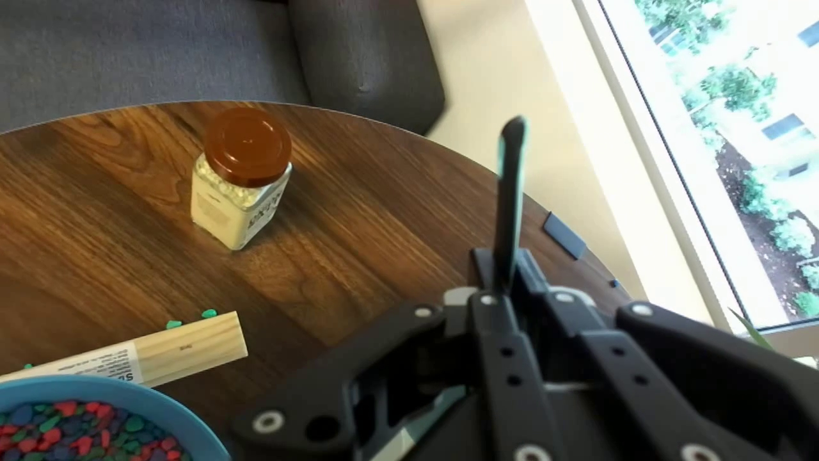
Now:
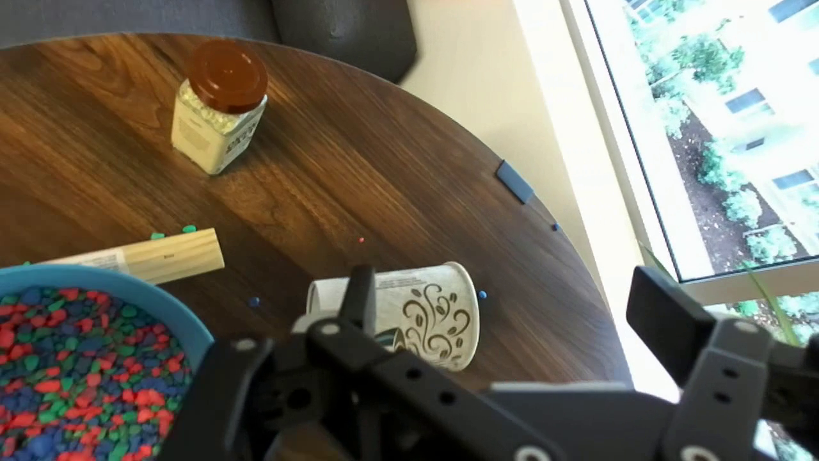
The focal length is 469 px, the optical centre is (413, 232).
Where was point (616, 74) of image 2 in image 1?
[657, 110]
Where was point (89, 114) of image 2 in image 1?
[104, 193]
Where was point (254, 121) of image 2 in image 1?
[278, 192]
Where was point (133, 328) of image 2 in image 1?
[138, 445]
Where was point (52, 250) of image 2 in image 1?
[57, 346]
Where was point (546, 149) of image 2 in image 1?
[589, 193]
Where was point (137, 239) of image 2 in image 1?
[151, 329]
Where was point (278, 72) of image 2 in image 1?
[304, 133]
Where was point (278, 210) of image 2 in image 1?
[306, 285]
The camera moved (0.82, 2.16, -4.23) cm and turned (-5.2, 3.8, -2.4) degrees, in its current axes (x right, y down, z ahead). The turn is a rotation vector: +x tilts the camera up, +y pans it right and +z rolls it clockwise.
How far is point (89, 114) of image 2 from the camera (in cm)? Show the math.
Same point in image 1: (104, 193)
Lens distortion: small
Corrected for the turn = (104, 193) rotated by (5.2, -3.8, 2.4) degrees = (56, 132)
Parallax in x = 56 - 89 = -33 px
Pixels from centre = 56 - 413 = -357 px
Depth = (focal length * move right - pixels from centre * move ahead) / parallax = (469 * 0.82 - (-357) * (-4.23)) / (-33) = (384.58 - 1510.11) / (-33) = -1125.53 / (-33) = 34.1 cm
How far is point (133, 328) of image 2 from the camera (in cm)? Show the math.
Same point in image 1: (138, 445)
Lens distortion: small
Corrected for the turn = (138, 445) rotated by (5.2, -3.8, 2.4) degrees = (97, 391)
Parallax in y = 391 - 328 = 63 px
Pixels from centre = 391 - 232 = 159 px
Depth = (focal length * move down - pixels from centre * move ahead) / parallax = (469 * 2.16 - 159 * (-4.23)) / 63 = (1013.04 - (-672.57)) / 63 = 1685.61 / 63 = 26.8 cm
